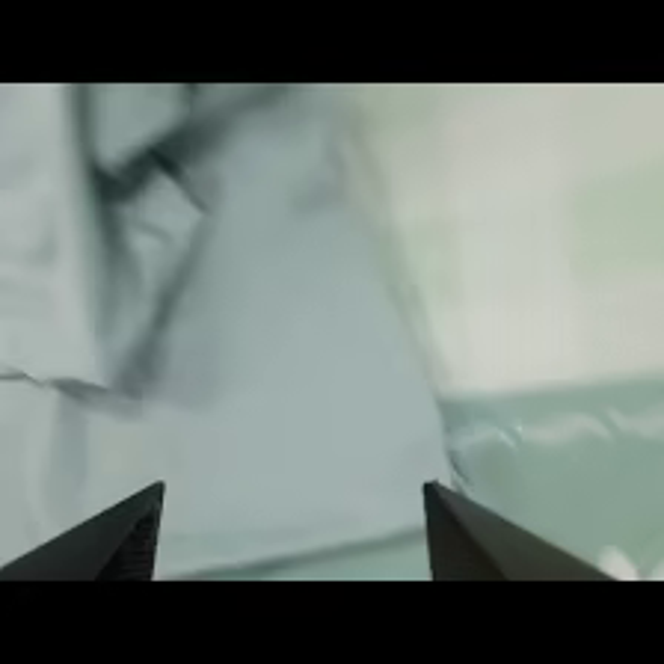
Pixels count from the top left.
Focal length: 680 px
depth of the spot at (603, 333): 25.6 centimetres
range to the spot at (481, 131): 26.0 centimetres
depth diff the spot at (342, 407) - the spot at (582, 117): 7.8 centimetres
